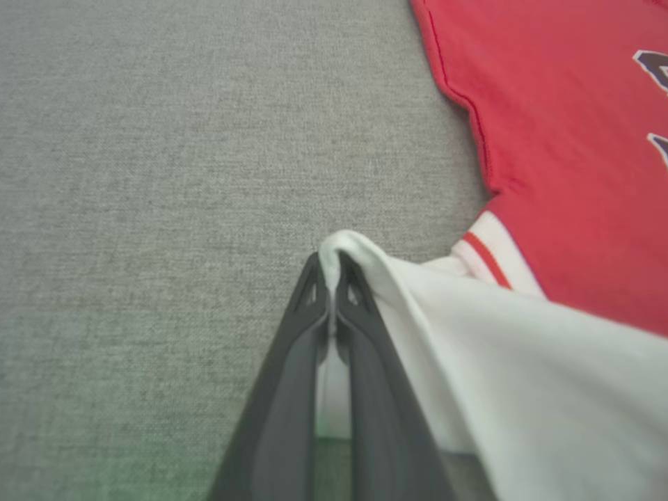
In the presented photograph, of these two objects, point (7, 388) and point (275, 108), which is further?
point (275, 108)

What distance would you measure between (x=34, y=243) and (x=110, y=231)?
24 mm

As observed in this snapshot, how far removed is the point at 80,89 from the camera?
0.139 m

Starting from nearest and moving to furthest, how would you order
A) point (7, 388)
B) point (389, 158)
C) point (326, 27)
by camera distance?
point (7, 388) → point (389, 158) → point (326, 27)

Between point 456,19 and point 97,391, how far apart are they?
0.234 meters

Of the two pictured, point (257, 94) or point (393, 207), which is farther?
point (257, 94)

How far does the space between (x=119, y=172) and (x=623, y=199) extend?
0.187 m

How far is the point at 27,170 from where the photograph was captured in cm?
11.5

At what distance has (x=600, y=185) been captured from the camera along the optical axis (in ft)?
0.424

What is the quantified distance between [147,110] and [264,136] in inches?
2.02

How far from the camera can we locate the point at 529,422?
0.286 feet

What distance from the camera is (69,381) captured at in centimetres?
8.5

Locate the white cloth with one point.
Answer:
(499, 361)

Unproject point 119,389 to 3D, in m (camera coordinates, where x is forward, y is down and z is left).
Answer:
(0.086, 0.036, 0.056)

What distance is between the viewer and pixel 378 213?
0.117 m

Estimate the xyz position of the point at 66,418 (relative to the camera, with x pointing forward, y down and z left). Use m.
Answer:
(0.081, 0.043, 0.067)

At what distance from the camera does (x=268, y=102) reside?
141 mm

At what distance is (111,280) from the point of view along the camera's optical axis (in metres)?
0.099

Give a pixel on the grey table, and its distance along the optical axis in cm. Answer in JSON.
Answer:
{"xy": [81, 208], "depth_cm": 10.9}
